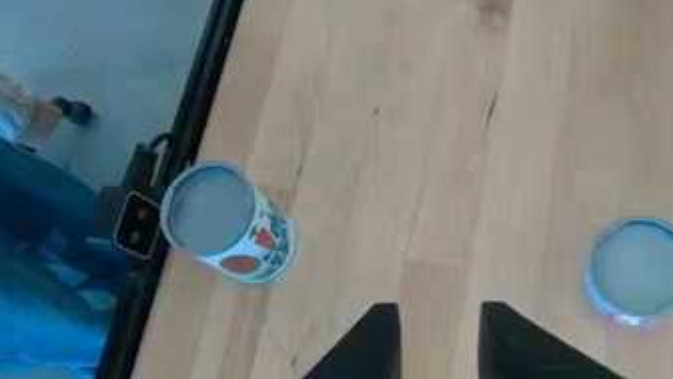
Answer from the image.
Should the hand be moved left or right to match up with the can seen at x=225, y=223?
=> left
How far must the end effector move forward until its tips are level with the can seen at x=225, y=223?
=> around 301 mm
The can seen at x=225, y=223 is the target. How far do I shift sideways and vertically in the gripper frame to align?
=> left by 113 mm, then down by 94 mm
